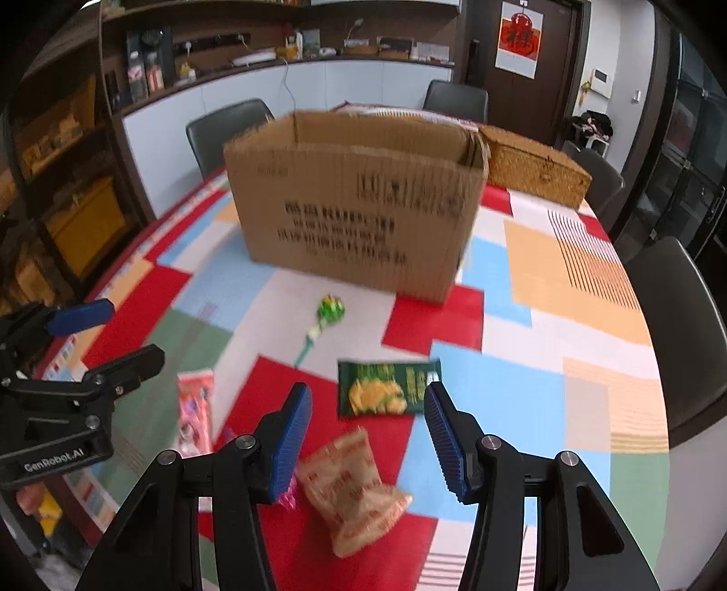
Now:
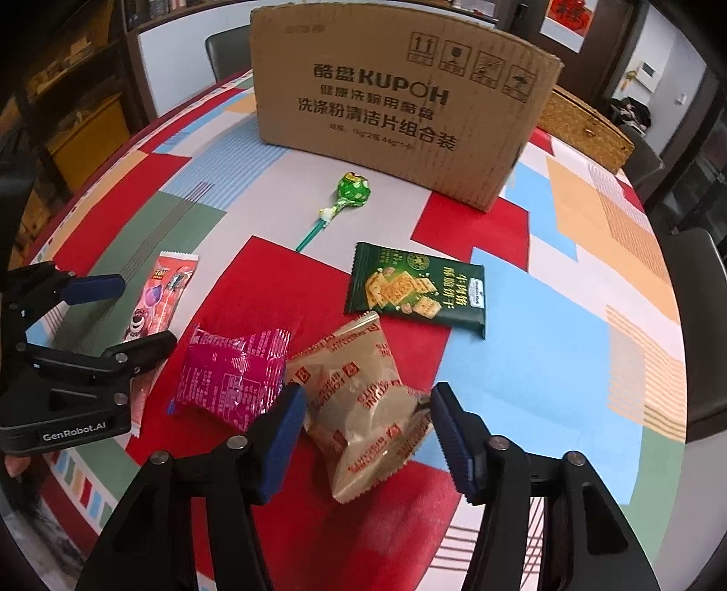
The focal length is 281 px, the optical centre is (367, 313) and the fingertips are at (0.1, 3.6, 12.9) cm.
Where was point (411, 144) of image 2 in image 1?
[372, 263]
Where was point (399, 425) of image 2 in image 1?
[379, 510]
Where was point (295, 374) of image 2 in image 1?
[308, 475]
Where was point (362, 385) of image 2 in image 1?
[353, 485]
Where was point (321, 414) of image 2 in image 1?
[325, 503]
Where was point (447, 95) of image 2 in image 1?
[394, 223]
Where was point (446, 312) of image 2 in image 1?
[411, 407]
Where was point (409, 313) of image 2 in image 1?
[384, 412]
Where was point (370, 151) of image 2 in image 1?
[341, 269]
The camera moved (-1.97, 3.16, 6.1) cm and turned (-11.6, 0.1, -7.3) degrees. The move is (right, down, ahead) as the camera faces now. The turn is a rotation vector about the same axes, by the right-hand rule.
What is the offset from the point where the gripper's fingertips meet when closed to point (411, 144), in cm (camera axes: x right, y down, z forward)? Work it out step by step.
Same point in image 1: (372, 263)
Lens distortion: too large to triangulate
Depth ≈ 18.4 cm
Right of the camera ≈ 3.3 cm
Down from the camera ≈ -12.8 cm
Offset = (right, down, depth) − fingertips = (3.3, -12.8, 18.4) − (0.1, 3.6, 12.9) = (3.2, -16.4, 5.5) cm
Would closing now pinch that exact spot? no
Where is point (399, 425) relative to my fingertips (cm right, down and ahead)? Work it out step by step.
Same point in image 1: (379, 510)
Lens distortion: too large to triangulate
Depth ≈ 10.9 cm
Right of the camera ≈ 1.3 cm
Down from the camera ≈ 4.6 cm
Offset = (right, down, depth) − fingertips = (1.3, 4.6, 10.9) − (0.1, 3.6, 12.9) = (1.2, 1.0, -2.0) cm
Would closing now pinch that exact spot? yes
